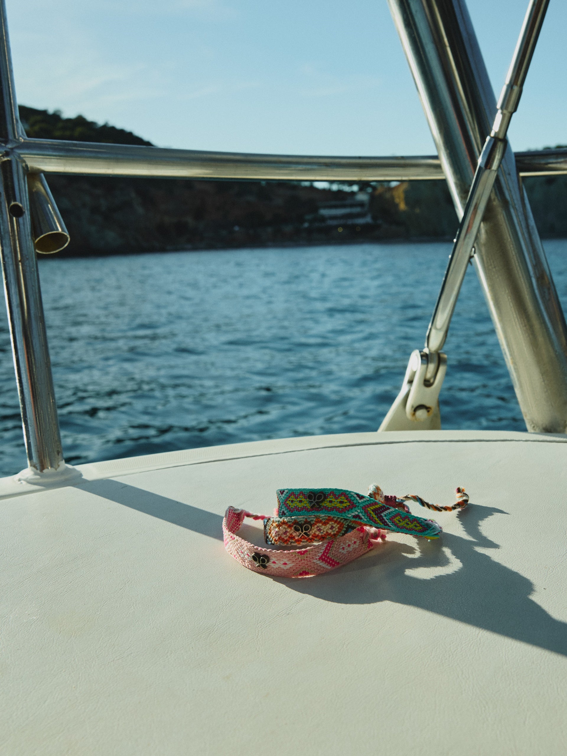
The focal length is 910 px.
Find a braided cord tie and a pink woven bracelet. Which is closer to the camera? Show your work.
Braided cord tie: pixel (438, 507), depth ≈ 43.6 cm
Pink woven bracelet: pixel (296, 556), depth ≈ 38.7 cm
Depths: 38.7 < 43.6
Closer to the camera: pink woven bracelet
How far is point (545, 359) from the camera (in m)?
0.571
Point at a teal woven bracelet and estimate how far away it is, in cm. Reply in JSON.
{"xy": [362, 509], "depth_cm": 40.2}
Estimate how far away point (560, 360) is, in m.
0.570
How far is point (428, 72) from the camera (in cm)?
55.6
